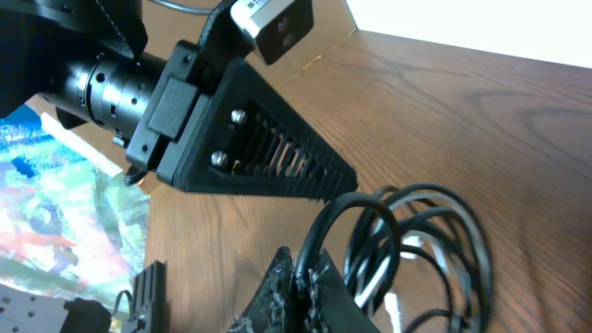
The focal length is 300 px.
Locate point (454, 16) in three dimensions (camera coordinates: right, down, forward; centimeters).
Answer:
(28.9, -26.7, 53.3)

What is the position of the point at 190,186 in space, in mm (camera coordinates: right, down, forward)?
(-44, 9, 127)

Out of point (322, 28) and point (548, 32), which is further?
point (322, 28)

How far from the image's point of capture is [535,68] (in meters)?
0.442

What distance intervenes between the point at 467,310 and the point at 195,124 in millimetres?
313

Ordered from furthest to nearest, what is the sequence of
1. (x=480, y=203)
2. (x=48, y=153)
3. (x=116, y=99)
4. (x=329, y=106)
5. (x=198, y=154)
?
(x=48, y=153) > (x=329, y=106) > (x=480, y=203) > (x=116, y=99) > (x=198, y=154)

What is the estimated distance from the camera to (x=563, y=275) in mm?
272

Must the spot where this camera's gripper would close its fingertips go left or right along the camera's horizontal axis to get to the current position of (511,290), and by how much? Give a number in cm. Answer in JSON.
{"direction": "right", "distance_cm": 20.9}

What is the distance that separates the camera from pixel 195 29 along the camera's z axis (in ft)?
2.471

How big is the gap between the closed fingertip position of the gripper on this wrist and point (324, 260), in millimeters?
19

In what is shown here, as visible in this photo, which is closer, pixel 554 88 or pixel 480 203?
pixel 480 203

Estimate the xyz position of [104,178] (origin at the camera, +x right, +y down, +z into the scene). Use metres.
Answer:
(-0.549, 0.040, 0.864)

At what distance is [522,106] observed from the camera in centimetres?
41.1

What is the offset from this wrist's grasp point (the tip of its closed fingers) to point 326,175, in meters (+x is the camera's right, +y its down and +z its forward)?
(0.016, -0.030, 0.049)

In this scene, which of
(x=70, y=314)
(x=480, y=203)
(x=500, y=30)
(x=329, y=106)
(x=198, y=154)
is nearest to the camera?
(x=198, y=154)

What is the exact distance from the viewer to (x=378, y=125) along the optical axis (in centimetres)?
55.0

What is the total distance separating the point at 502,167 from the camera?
37.0 centimetres

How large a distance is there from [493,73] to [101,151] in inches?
36.57

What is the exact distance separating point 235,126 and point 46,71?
127mm

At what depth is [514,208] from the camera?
1.086 ft

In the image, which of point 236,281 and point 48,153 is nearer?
point 236,281

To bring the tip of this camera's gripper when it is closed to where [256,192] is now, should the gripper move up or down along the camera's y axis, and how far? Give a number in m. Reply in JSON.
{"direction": "up", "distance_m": 0.022}

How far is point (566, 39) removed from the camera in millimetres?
393

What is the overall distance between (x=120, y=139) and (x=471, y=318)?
13.20 inches

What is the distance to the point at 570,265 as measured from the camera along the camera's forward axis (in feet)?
0.898

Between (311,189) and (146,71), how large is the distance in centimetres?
11.1

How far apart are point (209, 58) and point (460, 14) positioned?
1.784 ft
